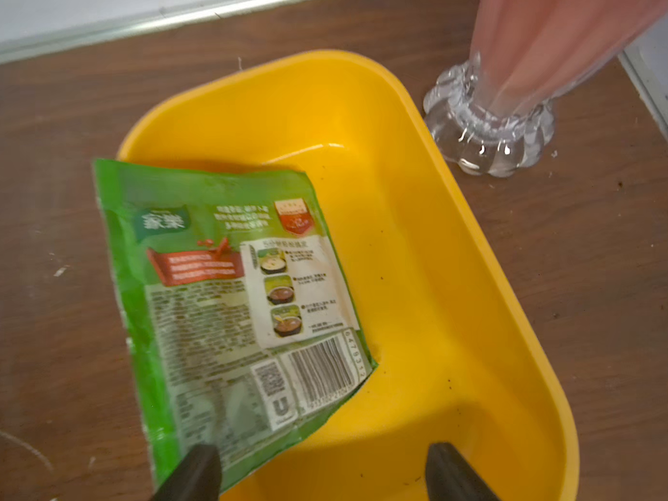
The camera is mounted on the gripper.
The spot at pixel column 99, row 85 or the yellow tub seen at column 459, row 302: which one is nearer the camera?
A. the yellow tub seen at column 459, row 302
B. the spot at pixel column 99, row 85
A.
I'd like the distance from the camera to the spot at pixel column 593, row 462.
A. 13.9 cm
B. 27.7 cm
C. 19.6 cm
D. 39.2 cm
C.
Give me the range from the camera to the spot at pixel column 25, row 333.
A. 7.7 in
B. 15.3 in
A.
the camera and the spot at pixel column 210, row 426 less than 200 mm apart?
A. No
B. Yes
B.
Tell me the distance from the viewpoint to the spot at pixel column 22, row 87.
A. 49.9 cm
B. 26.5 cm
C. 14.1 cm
B.
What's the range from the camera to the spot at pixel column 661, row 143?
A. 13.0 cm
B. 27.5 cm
B.
